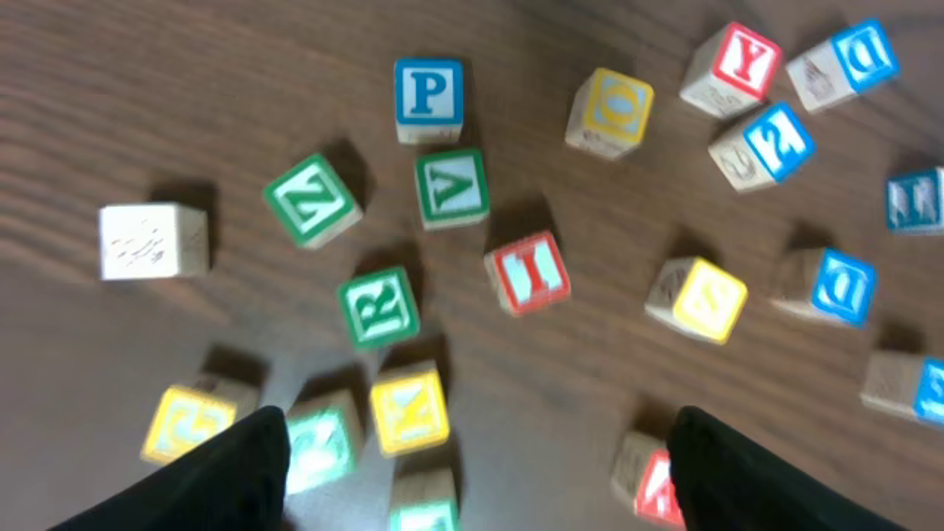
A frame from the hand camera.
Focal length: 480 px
From the image, the width of the green block @ (x=450, y=171) is estimated at 3.1 cm.
In this image, the depth of the green block @ (x=450, y=171) is roughly 21.3 cm.
